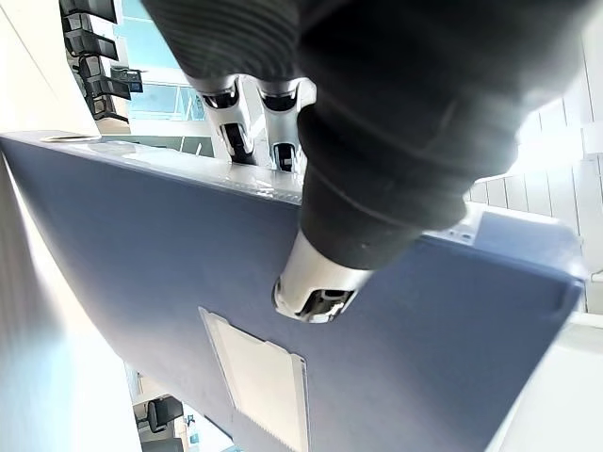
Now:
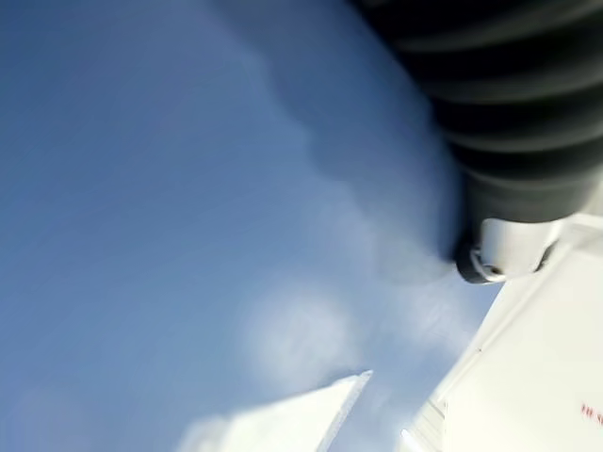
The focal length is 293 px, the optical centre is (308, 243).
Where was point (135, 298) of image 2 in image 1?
out of view
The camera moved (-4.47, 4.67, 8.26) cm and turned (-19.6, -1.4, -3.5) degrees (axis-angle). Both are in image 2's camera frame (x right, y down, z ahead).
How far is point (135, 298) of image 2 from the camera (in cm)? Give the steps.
Match in image 1: out of view, so can't triangulate
Estimated depth ≈ 6.5 cm
